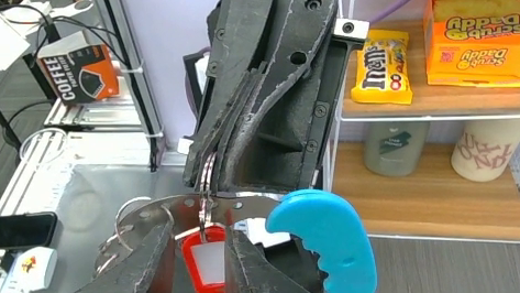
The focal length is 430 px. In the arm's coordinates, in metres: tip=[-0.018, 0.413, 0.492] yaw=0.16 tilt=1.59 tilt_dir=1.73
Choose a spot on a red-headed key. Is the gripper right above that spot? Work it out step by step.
Red-headed key: pixel (203, 262)
Going straight down, the gripper lands at: (200, 250)
Offset right in the image: about 0.001 m
Offset up in the image: about -0.002 m
Image right, in the arm's axes = (cos(yaw), sin(yaw)) = (cos(0.16), sin(0.16)) = (0.987, 0.159)
Image up, in the arm's axes = (-sin(yaw), cos(yaw)) = (-0.159, 0.987)
Move = offset right * image right + offset up * image up = 0.001 * (0.987, 0.159) + (-0.002) * (-0.159, 0.987) = (0.001, -0.002) m
Goal = tip + move = (-0.018, 0.413) + (0.001, -0.002) = (-0.017, 0.411) m
Distance to move = sqrt(0.001^2 + (-0.002)^2) = 0.002 m
Lined up (within 0.02 m)? 0.002 < 0.02, so yes
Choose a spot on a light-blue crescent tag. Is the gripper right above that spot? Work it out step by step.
Light-blue crescent tag: pixel (327, 245)
Going straight down, the gripper lands at: (200, 250)
Offset right in the image: about 0.047 m
Offset up in the image: about 0.012 m
Image right, in the arm's axes = (cos(yaw), sin(yaw)) = (cos(0.16), sin(0.16)) = (0.987, 0.159)
Image up, in the arm's axes = (-sin(yaw), cos(yaw)) = (-0.159, 0.987)
Move = offset right * image right + offset up * image up = 0.047 * (0.987, 0.159) + 0.012 * (-0.159, 0.987) = (0.044, 0.019) m
Goal = tip + move = (-0.018, 0.413) + (0.044, 0.019) = (0.026, 0.432) m
Distance to move = sqrt(0.044^2 + 0.019^2) = 0.048 m
Lined up (within 0.02 m)? 0.048 >= 0.02, so no
